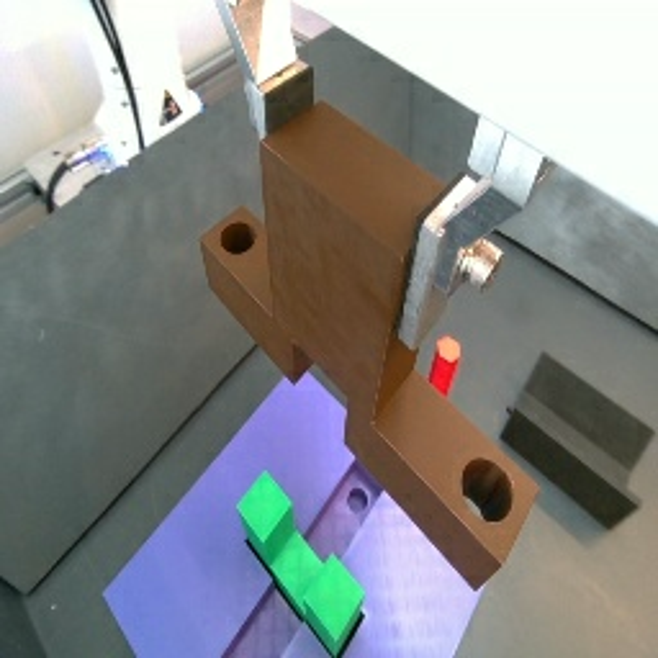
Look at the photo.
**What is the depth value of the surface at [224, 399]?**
Roughly 47.0 centimeters

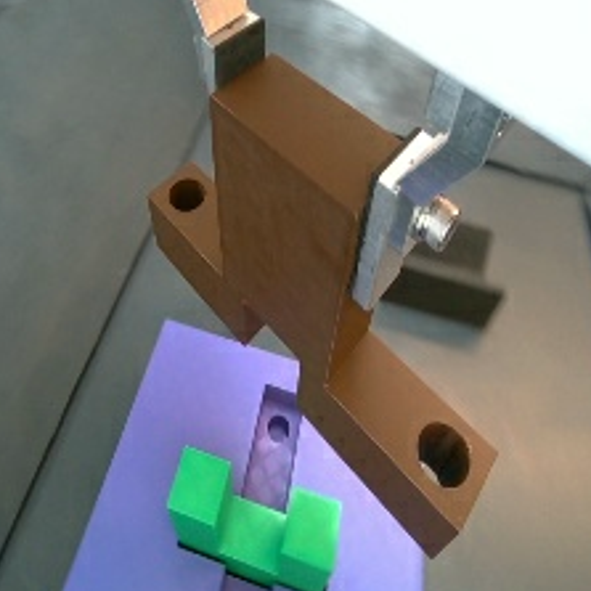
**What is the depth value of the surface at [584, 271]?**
Roughly 52.0 centimeters

